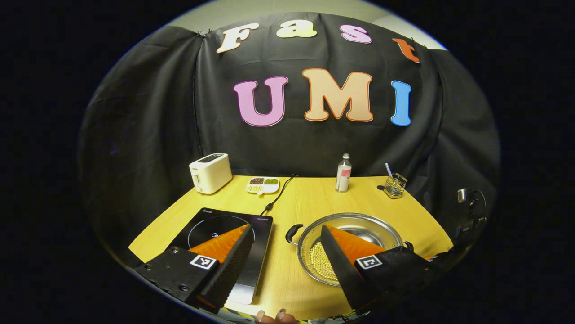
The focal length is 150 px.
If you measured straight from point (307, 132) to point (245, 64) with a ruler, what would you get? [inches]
22.2 inches
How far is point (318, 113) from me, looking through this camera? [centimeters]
62.4 centimeters
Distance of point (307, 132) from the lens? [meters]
0.683 meters
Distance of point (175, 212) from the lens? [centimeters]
44.4 centimeters
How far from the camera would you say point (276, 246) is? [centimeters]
33.7 centimeters
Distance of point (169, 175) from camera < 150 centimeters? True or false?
True
